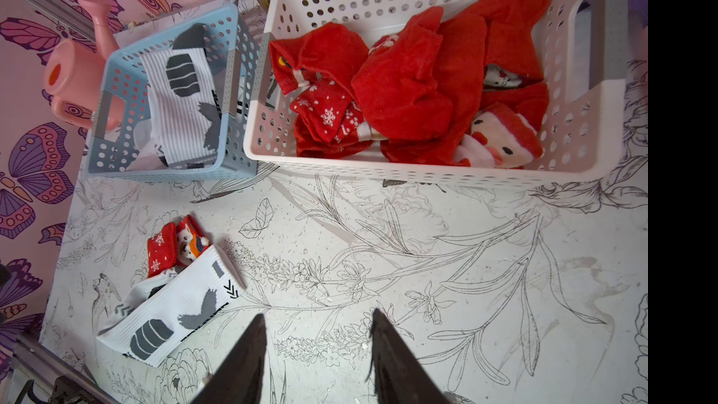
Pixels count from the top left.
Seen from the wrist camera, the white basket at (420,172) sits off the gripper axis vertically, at 2 cm up.
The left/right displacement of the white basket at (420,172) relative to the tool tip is 8 cm to the right.
